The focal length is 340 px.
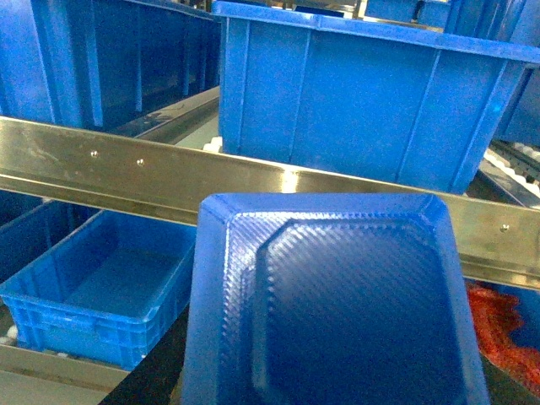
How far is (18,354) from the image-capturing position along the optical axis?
0.727 metres

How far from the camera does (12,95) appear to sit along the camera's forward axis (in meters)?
0.387

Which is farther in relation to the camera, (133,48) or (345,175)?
(133,48)

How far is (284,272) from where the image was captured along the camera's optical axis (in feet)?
0.227

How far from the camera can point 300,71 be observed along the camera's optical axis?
360 millimetres

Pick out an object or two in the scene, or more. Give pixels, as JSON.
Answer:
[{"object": "empty blue bin", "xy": [102, 291]}]

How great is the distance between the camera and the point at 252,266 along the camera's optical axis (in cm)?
7.0

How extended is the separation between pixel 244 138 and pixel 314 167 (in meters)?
0.091

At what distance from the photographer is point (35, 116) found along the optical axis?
393 millimetres

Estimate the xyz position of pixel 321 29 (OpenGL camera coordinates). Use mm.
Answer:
(42, 177, -331)

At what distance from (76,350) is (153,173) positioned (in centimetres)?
54.9

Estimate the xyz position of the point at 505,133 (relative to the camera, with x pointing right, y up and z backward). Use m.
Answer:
(0.520, 0.178, -0.777)

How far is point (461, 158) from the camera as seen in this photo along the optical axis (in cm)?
38.6

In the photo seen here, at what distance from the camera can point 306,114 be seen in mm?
383

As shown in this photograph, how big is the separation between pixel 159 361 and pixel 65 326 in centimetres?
74.2

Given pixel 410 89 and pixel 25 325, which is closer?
pixel 410 89

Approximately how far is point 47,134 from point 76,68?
79 mm

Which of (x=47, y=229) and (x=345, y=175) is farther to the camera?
(x=47, y=229)
